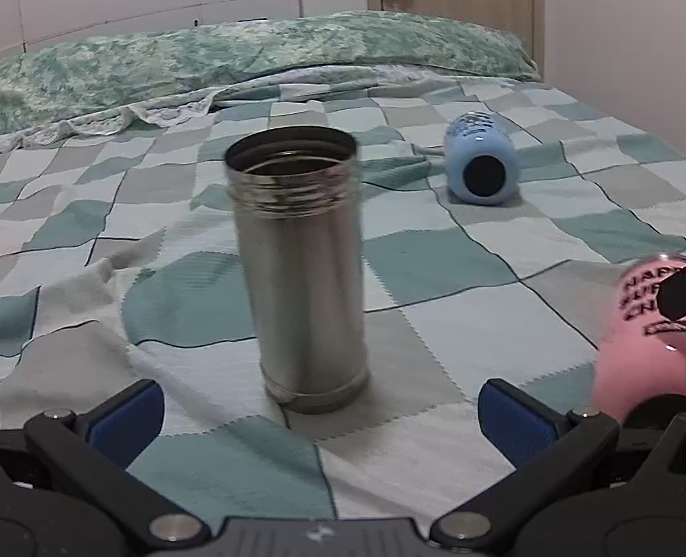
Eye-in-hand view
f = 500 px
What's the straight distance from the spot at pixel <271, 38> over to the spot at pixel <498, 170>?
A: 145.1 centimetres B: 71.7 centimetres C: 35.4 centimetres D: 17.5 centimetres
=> B
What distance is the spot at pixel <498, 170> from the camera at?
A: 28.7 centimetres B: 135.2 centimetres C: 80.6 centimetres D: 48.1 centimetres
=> D
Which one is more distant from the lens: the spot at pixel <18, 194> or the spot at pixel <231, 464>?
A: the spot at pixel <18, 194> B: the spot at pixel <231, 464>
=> A
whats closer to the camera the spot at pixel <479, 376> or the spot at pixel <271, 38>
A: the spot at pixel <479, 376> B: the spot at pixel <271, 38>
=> A
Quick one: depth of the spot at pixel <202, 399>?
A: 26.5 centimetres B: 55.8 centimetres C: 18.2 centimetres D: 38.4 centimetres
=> A
